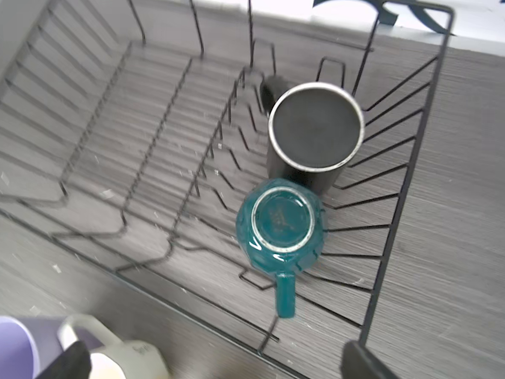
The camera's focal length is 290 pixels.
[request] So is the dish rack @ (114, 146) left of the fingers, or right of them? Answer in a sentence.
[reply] With the gripper as reference, the dish rack @ (114, 146) sits to the left.
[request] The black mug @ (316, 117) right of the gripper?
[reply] yes
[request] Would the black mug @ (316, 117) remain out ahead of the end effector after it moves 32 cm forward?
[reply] no
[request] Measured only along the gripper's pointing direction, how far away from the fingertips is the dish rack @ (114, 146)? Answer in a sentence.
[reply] In the pointing direction, the distance still to close between the jaws and the dish rack @ (114, 146) is 346 mm.
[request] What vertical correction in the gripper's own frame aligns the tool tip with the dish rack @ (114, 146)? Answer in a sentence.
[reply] The up/down move of the end effector in its own frame that lines it up with the dish rack @ (114, 146) is 49 mm down.
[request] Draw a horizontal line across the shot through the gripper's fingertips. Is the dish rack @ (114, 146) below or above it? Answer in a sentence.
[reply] The dish rack @ (114, 146) appears above the gripper's fingertips in the shot.
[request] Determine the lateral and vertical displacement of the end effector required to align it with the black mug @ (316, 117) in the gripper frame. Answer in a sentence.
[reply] In the end effector's frame, pointing the fingers straight at the black mug @ (316, 117) calls for a shift of 84 mm right and 27 mm up.
